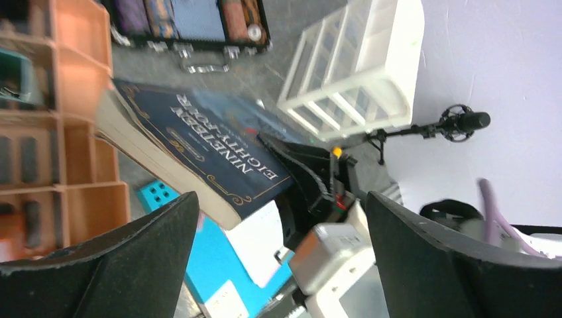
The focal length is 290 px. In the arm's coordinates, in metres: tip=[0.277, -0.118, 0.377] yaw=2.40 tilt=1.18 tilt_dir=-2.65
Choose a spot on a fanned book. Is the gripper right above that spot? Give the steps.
Fanned book: pixel (184, 130)
Spot straight below the gripper: (232, 199)
Gap right in the picture ≈ -0.019 m
Gap up in the picture ≈ 0.055 m
Picture right, in the arm's axes = (cos(yaw), sin(yaw)) = (cos(2.40), sin(2.40)) = (-0.737, 0.675)
Picture up, in the arm's axes = (-sin(yaw), cos(yaw)) = (-0.675, -0.737)
Move = gap right * picture right + gap up * picture up = -0.019 * (-0.737, 0.675) + 0.055 * (-0.675, -0.737) = (-0.023, -0.053) m
New position = tip + move = (0.277, -0.118) + (-0.023, -0.053) = (0.254, -0.171) m
Length of the move = sqrt((-0.023)^2 + (-0.053)^2) = 0.058 m
Lined up (within 0.02 m)? 0.058 >= 0.02, so no
